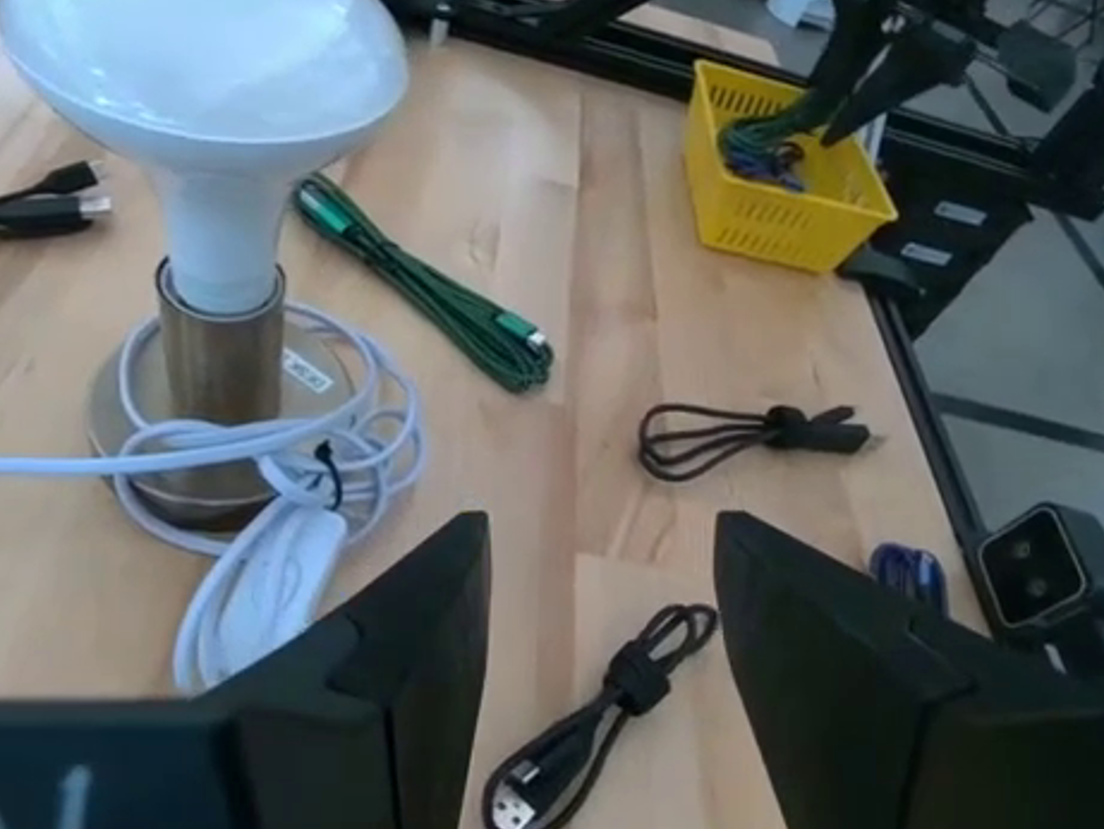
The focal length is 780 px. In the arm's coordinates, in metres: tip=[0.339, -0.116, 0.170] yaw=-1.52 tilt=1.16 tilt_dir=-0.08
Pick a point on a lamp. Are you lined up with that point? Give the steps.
Lamp: at (231, 77)
Going straight down, the gripper lands: below the picture
Offset right in the picture ~ -0.083 m
Offset up in the picture ~ 0.116 m
Picture right, in the arm's axes = (cos(yaw), sin(yaw)) = (cos(-1.52), sin(-1.52)) = (0.051, -0.999)
Picture up, in the arm's axes = (-sin(yaw), cos(yaw)) = (0.999, 0.051)
Move = offset right * picture right + offset up * picture up = -0.083 * (0.051, -0.999) + 0.116 * (0.999, 0.051) = (0.112, 0.089) m
Goal = tip + move = (0.339, -0.116) + (0.112, 0.089) = (0.451, -0.027) m
Distance to move = sqrt(0.112**2 + 0.089**2) = 0.143 m
Lined up (within 0.02 m)? 0.143 >= 0.02, so no
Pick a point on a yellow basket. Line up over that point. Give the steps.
Yellow basket: at (789, 228)
Going straight down, the gripper lands: below the picture
Offset right in the picture ~ 0.181 m
Offset up in the picture ~ 0.349 m
Picture right, in the arm's axes = (cos(yaw), sin(yaw)) = (cos(-1.52), sin(-1.52)) = (0.051, -0.999)
Picture up, in the arm's axes = (-sin(yaw), cos(yaw)) = (0.999, 0.051)
Move = offset right * picture right + offset up * picture up = 0.181 * (0.051, -0.999) + 0.349 * (0.999, 0.051) = (0.358, -0.163) m
Goal = tip + move = (0.339, -0.116) + (0.358, -0.163) = (0.697, -0.279) m
Distance to move = sqrt(0.358**2 + (-0.163)**2) = 0.393 m
Already lined up (within 0.02 m)? 0.393 >= 0.02, so no
